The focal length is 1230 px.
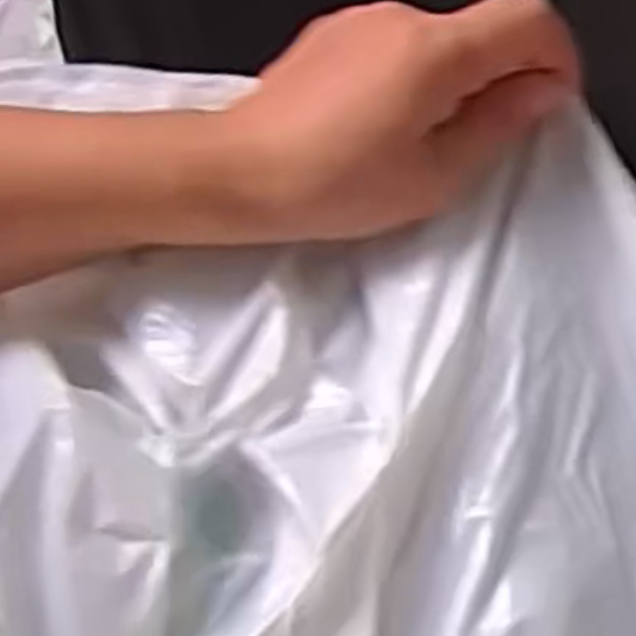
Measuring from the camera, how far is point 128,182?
0.394 m

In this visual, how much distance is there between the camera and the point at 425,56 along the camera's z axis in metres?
0.387

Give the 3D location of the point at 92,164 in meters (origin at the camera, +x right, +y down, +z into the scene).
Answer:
(-0.072, -0.049, 0.394)

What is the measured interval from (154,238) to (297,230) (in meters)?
0.048

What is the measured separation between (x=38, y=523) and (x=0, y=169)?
112mm

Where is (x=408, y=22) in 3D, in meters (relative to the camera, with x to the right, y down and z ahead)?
(0.030, -0.098, 0.399)

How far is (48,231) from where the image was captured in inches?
15.95

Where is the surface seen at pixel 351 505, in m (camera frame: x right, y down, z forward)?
(0.010, 0.055, 0.369)

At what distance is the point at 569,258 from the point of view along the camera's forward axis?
41.0 cm

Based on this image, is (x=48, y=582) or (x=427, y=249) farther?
(x=427, y=249)

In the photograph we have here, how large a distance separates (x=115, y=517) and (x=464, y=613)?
0.351ft

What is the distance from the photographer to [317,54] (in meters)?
0.418

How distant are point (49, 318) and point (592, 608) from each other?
0.208 meters

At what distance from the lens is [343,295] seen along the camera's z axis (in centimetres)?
42.9

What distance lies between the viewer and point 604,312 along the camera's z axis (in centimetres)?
40.6

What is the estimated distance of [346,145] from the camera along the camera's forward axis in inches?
15.41

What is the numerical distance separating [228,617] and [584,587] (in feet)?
0.355

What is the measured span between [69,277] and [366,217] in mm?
116

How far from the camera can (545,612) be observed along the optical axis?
0.377 metres

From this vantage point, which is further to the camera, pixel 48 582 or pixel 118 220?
pixel 118 220
